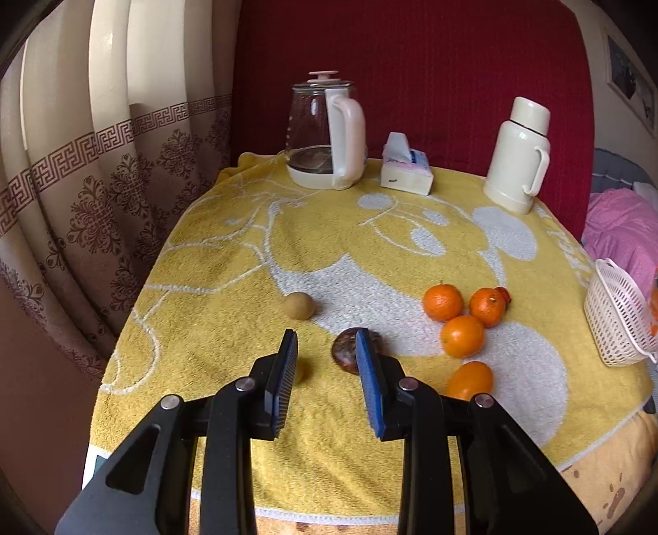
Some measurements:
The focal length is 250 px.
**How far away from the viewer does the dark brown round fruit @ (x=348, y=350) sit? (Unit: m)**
0.184 meters.

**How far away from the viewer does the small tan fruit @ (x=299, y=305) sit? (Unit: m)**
0.216 meters.

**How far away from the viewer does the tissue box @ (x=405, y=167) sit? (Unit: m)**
0.399 meters.

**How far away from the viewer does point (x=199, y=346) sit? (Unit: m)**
0.194 meters.

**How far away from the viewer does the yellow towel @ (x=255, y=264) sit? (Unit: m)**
0.271 meters.

